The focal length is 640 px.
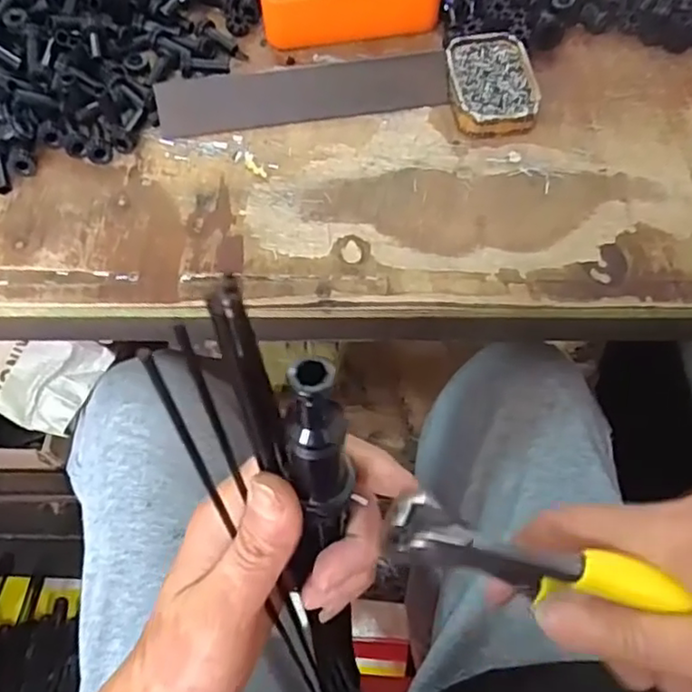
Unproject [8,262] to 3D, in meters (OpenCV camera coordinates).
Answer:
(-0.228, -0.057, 0.434)

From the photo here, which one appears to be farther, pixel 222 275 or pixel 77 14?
pixel 77 14

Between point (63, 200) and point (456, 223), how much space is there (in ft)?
0.91

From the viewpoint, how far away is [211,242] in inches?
17.29

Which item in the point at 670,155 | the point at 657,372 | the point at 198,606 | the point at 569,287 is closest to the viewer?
the point at 198,606

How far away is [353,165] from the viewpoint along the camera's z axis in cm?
46.7

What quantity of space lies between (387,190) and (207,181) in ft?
0.42

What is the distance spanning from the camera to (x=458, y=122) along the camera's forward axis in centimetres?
47.1

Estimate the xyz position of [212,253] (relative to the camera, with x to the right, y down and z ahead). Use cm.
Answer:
(-9.1, -6.3, 43.6)

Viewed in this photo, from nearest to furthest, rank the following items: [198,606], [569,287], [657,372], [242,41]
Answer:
[198,606]
[569,287]
[242,41]
[657,372]

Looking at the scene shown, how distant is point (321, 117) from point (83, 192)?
0.18m

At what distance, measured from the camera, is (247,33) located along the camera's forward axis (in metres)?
0.53

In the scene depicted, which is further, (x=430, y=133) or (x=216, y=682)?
(x=430, y=133)

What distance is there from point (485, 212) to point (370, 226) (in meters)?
0.08

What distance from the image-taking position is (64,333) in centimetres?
44.6

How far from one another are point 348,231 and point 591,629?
0.30 metres

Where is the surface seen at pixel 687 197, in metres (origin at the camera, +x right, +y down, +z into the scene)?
(0.239, -0.104, 0.449)

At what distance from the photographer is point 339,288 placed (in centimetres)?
42.3

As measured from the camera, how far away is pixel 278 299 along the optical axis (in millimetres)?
419

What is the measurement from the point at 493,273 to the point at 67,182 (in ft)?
1.01

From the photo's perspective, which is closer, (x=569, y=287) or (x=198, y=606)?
(x=198, y=606)

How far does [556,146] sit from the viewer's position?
472 millimetres

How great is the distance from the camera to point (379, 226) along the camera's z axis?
1.458 ft
